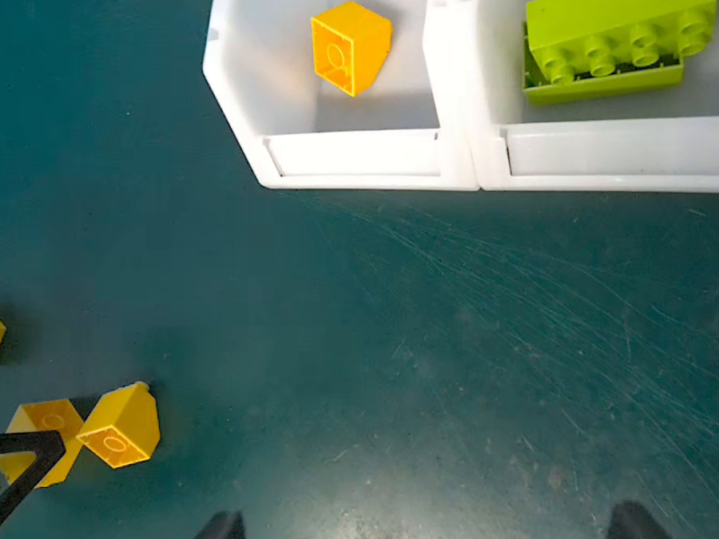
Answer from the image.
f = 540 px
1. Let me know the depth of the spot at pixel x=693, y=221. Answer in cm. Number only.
21.5
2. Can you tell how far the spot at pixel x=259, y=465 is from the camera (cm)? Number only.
30.6
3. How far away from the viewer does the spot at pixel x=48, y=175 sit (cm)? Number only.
43.1
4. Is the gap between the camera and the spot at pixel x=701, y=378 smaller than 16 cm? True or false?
False.
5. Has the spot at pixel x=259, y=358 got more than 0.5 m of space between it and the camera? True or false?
False.
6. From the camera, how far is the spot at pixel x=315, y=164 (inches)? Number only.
10.5
